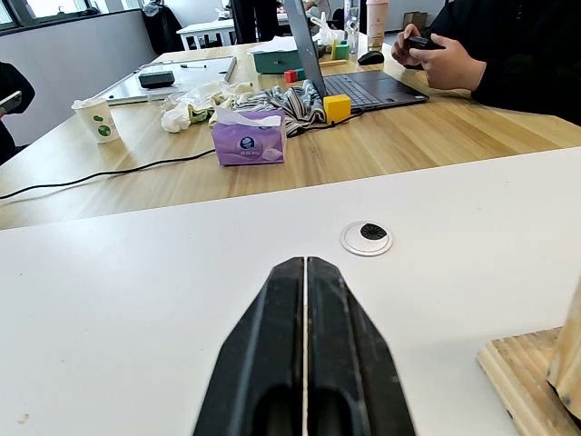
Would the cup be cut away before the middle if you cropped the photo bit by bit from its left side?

yes

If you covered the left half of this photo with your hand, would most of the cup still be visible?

no

